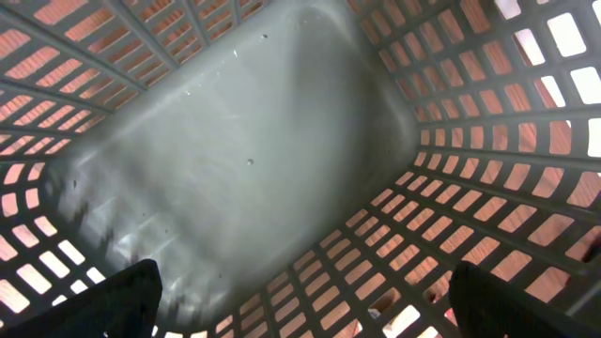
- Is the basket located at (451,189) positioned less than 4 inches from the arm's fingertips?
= no
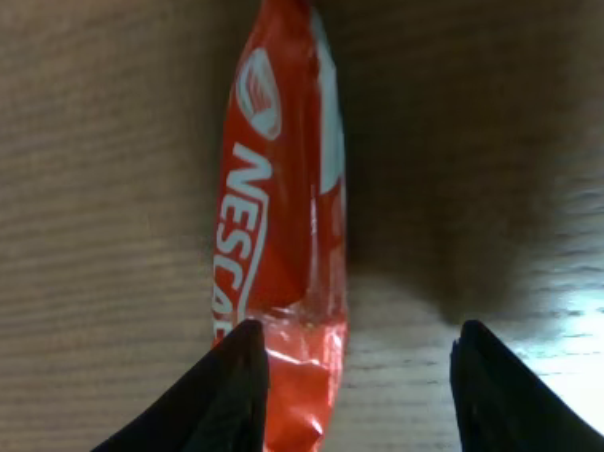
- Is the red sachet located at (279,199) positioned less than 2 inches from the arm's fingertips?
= yes
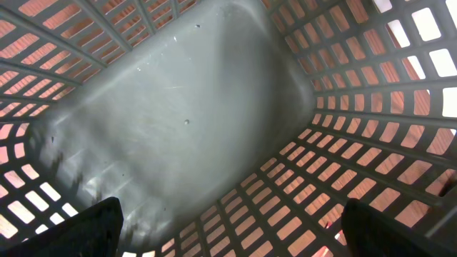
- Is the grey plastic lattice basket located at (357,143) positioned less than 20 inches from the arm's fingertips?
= yes
